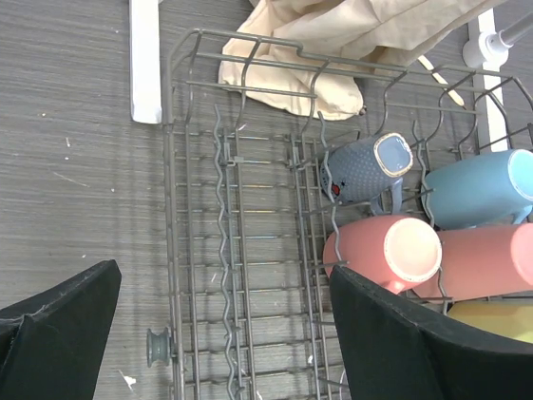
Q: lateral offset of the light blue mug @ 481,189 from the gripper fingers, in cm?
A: right 27.6 centimetres
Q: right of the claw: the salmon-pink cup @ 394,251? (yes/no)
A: yes
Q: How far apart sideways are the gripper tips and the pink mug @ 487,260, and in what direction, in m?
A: right 0.248 metres
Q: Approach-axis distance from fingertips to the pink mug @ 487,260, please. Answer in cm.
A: 11.8 centimetres
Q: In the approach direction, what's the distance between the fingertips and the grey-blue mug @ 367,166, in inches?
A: 7.9 inches
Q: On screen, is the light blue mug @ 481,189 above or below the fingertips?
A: above
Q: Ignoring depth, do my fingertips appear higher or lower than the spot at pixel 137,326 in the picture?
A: higher
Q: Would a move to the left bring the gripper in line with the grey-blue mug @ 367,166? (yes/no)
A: no
